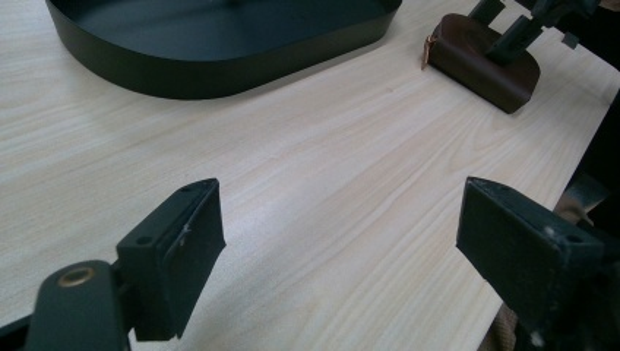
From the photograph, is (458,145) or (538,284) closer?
(538,284)

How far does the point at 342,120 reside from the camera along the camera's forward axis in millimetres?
222

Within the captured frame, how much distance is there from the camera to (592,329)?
60mm

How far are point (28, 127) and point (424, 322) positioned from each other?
21.8 cm

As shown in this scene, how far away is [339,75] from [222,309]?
19.0 cm

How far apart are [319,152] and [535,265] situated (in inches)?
5.61

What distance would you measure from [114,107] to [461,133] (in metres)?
0.24

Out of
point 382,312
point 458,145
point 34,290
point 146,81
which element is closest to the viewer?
point 34,290

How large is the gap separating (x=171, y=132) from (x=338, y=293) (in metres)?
0.12

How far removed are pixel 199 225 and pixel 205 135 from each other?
0.11 meters

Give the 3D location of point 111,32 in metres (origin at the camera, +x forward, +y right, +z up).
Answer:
(0.204, -0.128, 0.092)

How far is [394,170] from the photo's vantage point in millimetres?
209

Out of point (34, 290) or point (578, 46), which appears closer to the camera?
point (34, 290)

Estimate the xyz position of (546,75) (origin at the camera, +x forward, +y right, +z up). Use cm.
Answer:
(36.8, 27.9, 11.7)

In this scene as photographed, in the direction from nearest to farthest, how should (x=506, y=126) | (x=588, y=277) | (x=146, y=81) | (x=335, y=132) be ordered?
(x=588, y=277) < (x=146, y=81) < (x=335, y=132) < (x=506, y=126)

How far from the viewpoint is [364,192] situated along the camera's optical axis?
0.19 meters

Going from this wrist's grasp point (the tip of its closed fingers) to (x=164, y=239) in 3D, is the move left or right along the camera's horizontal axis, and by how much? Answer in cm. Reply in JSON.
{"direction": "left", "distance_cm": 4.0}

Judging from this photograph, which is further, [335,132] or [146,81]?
[335,132]

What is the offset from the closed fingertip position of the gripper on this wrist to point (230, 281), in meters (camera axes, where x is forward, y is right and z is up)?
(0.029, -0.046, -0.041)

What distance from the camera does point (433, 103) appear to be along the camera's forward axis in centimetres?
26.7

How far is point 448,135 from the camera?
24.7 centimetres

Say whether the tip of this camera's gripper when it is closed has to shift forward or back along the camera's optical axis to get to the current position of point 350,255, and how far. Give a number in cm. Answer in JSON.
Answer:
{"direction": "forward", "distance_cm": 5.3}

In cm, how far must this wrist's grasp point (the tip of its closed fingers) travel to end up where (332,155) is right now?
9.1

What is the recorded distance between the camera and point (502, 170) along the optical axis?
0.794 feet

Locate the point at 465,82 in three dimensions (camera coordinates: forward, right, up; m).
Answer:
(0.291, 0.145, 0.085)

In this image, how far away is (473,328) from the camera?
6.36 inches

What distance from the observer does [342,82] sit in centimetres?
24.6
